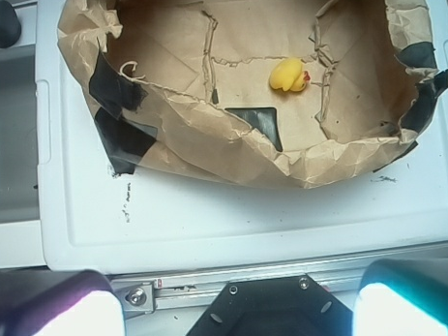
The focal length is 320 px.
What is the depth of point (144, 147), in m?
0.246
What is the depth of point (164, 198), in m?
0.288
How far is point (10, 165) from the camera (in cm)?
30.0
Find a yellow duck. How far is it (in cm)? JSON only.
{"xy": [288, 76], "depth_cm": 27.6}
